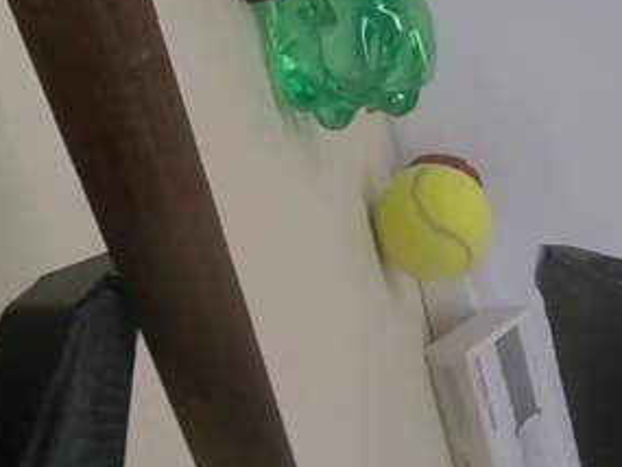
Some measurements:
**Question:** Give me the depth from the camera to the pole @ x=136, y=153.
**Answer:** 3.2 inches

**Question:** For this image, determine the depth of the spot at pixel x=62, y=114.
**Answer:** 3.1 inches

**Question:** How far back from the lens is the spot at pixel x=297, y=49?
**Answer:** 12.8 inches

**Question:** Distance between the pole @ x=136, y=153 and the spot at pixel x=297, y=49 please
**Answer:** 9.9 inches

